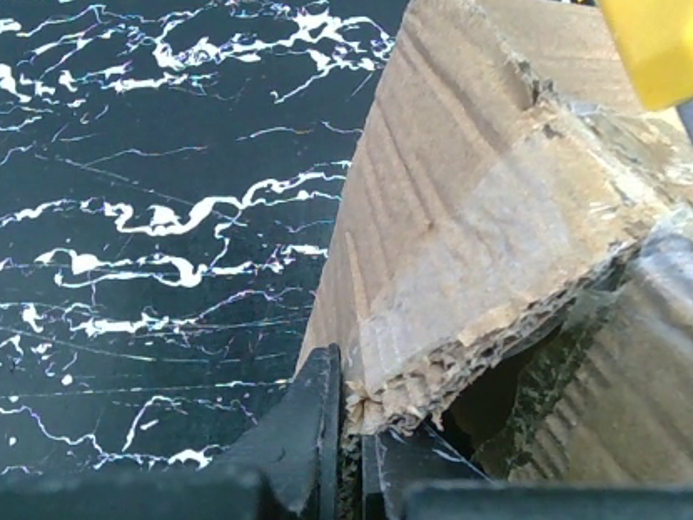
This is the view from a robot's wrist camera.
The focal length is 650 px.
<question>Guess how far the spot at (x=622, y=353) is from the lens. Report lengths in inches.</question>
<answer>3 inches</answer>
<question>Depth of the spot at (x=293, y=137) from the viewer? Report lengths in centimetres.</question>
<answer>46 centimetres</answer>
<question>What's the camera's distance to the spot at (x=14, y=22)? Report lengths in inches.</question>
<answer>21 inches</answer>
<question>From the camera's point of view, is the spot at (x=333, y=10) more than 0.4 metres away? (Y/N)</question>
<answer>Y</answer>
